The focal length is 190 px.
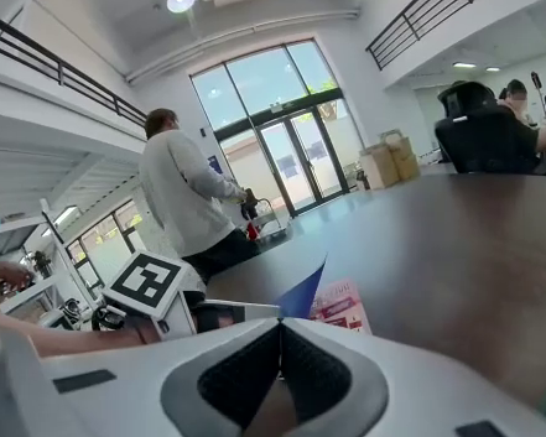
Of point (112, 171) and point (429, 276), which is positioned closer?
point (429, 276)

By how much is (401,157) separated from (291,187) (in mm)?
2683

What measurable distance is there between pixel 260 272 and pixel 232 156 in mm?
4085

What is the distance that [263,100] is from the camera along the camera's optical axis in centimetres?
416.8

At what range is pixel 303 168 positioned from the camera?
4515 mm

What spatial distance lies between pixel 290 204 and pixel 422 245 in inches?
165.83

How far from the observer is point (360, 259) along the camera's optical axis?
0.472 metres

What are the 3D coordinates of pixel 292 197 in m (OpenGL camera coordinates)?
(0.491, 0.524, -4.595)

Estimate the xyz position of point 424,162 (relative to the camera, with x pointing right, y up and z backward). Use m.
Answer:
(4.356, 1.664, -4.396)

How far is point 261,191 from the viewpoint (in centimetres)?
446.4

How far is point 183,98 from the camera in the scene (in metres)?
3.711

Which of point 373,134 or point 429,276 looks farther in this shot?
point 373,134

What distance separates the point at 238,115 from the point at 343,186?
124.45 inches

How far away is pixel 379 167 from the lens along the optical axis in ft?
11.954

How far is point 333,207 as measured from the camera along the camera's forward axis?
13.019 ft

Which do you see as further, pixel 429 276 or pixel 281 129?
pixel 281 129

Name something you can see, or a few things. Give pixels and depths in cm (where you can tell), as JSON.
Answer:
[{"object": "pink page", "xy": [341, 305], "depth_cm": 34.5}, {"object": "raised blue cover", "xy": [310, 290]}]

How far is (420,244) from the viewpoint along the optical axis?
39.4cm
